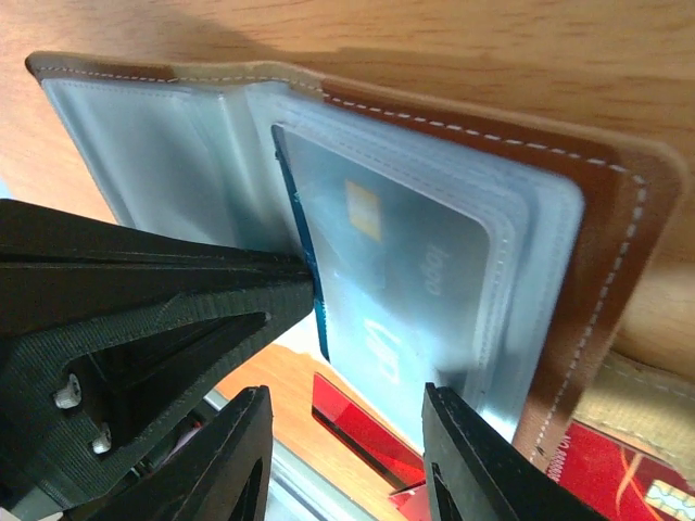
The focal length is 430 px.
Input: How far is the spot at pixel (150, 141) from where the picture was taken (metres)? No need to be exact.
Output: 0.11 metres.
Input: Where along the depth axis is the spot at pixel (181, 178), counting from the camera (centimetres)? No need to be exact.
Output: 11 centimetres.
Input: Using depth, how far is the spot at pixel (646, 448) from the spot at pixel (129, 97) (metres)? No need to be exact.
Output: 0.14 metres.
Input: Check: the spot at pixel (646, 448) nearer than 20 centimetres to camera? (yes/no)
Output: Yes.
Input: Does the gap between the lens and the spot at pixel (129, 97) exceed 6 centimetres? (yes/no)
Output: Yes.
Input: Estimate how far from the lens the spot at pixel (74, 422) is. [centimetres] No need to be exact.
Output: 9 centimetres.
